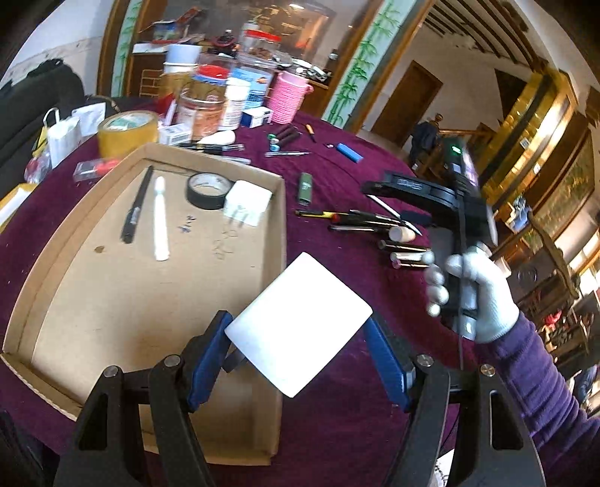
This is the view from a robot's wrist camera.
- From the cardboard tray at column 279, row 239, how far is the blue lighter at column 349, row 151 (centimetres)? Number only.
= 44.5
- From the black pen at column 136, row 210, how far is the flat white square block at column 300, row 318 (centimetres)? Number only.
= 20.8
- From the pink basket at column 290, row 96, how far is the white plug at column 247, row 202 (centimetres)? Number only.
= 39.8
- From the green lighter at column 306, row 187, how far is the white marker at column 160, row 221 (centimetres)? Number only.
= 22.2
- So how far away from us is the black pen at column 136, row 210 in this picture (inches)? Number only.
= 7.8
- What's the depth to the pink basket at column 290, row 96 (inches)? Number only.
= 18.6
